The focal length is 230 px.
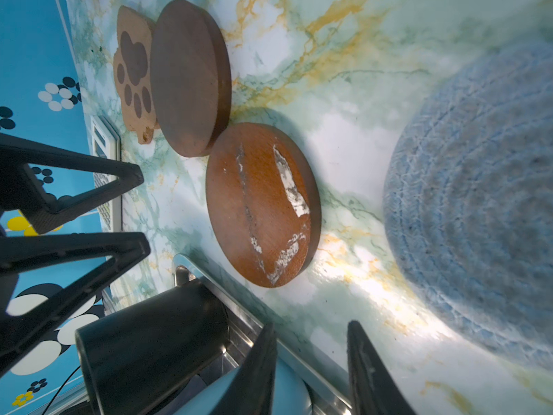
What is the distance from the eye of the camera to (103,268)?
0.449 feet

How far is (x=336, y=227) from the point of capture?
0.131m

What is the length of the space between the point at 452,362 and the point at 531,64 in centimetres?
11.8

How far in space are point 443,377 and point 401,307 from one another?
0.035 m

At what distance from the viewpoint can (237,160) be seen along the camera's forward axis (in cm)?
16.5

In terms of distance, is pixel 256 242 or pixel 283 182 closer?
pixel 283 182

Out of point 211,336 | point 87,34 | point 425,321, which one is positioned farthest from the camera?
point 87,34

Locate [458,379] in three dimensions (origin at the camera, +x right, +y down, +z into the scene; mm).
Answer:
(86, 77, 100)

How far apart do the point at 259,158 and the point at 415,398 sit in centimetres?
15.5

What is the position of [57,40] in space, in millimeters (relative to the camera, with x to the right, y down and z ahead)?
(-396, -289, 486)

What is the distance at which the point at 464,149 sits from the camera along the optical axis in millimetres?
77

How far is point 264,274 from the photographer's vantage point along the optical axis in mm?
169

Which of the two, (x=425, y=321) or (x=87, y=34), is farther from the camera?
(x=87, y=34)

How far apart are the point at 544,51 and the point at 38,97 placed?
69.2cm

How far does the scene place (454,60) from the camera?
79 mm

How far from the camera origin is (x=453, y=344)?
0.322 feet

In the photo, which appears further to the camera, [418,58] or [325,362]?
[325,362]

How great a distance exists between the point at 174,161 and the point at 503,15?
26.5cm

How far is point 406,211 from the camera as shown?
96 millimetres

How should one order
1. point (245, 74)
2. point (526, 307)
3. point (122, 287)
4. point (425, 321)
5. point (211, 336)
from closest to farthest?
point (526, 307)
point (425, 321)
point (245, 74)
point (211, 336)
point (122, 287)

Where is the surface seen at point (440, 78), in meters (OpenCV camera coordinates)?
(0.066, -0.049, 0.083)

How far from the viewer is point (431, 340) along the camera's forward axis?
10.5 centimetres

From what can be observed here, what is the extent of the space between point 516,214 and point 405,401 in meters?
0.069
